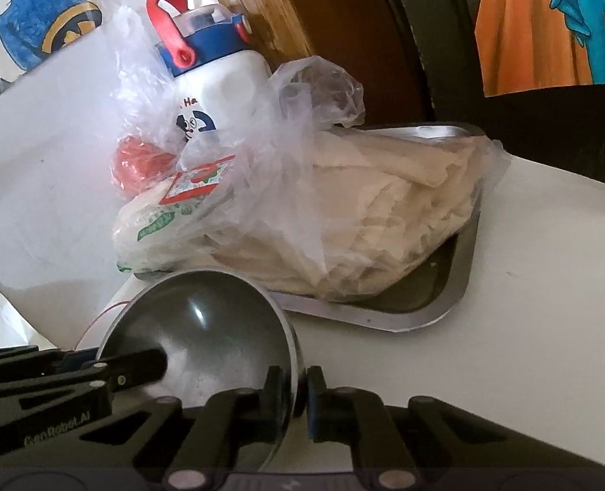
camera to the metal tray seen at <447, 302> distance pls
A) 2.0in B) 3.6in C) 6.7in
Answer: C) 6.7in
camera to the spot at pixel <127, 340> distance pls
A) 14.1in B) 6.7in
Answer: B) 6.7in
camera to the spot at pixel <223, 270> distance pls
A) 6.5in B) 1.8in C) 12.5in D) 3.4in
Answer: A) 6.5in
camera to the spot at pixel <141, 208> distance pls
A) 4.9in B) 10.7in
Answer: B) 10.7in
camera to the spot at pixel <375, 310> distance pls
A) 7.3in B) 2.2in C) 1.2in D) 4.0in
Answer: A) 7.3in
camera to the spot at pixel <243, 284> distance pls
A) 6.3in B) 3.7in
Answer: A) 6.3in
